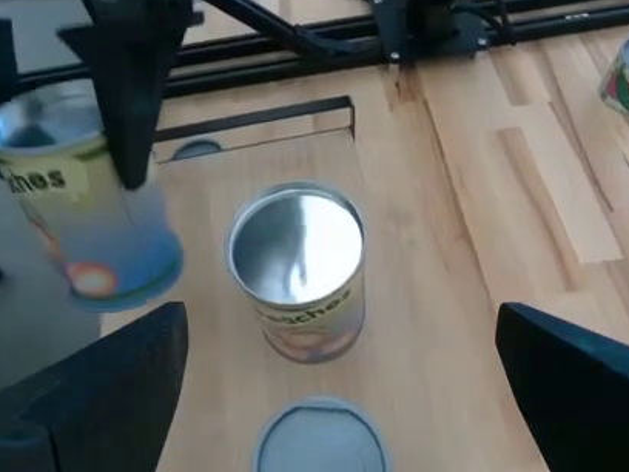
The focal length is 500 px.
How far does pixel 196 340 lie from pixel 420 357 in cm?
21.6

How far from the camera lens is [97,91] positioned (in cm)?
19.2

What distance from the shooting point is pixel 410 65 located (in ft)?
2.048

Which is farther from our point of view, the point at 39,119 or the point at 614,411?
the point at 39,119

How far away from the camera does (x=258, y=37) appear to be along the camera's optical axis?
0.650 meters

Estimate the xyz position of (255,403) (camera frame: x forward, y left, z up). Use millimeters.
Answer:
(295, 35, -99)

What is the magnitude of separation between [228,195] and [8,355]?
4.335 feet

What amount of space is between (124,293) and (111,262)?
21mm

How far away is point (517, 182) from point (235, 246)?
1.284ft

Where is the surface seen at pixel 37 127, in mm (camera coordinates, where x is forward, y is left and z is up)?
(215, 121, 48)

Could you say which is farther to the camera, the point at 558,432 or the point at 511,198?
the point at 511,198

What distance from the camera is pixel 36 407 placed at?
0.062 m

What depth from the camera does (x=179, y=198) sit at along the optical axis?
376 mm

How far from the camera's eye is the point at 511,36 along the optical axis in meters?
0.621

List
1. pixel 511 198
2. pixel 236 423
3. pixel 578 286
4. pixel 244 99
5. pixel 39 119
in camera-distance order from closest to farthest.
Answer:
pixel 39 119, pixel 236 423, pixel 578 286, pixel 511 198, pixel 244 99

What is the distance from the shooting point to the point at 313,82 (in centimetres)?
62.2

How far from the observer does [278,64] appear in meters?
0.625

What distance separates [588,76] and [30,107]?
1.970 feet

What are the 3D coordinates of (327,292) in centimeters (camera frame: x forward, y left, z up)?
(22.2, -0.6, -2.5)

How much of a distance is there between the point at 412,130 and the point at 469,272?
18.3 cm

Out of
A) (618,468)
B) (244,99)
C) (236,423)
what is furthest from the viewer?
(244,99)

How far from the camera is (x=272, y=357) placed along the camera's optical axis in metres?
0.308

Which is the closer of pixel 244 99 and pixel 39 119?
pixel 39 119
